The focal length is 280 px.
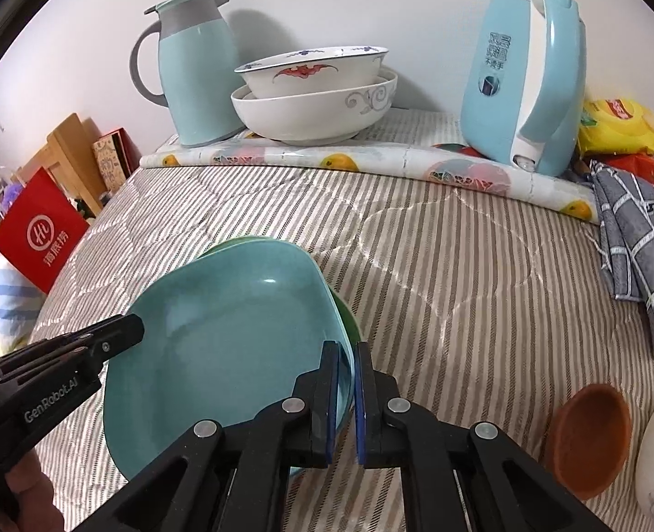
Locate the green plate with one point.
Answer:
(345,319)

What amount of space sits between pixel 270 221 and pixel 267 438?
0.682 feet

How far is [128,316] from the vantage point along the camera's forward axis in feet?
0.459

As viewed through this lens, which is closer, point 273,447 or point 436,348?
point 273,447

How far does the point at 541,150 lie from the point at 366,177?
18.5cm

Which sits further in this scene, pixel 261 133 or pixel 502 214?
pixel 261 133

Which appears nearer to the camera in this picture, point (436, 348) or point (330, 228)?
point (436, 348)

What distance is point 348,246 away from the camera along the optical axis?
21.9cm

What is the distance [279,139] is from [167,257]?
16.6 centimetres

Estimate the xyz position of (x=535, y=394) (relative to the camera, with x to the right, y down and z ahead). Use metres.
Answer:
(0.131, 0.081, 0.129)

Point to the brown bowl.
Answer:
(588,438)

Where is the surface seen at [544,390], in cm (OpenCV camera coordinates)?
(13.9, 8.0, 12.9)

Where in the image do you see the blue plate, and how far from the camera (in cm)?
(230, 346), 15.6 cm

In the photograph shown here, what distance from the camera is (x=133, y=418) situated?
0.117 meters

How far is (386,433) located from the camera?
66 millimetres

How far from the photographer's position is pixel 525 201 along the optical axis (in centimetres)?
22.6

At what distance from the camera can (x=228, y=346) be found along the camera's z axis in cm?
15.6

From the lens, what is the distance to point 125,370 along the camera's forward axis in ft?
0.427

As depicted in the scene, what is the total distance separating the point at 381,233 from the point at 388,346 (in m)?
0.095

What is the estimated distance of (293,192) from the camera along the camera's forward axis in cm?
26.8
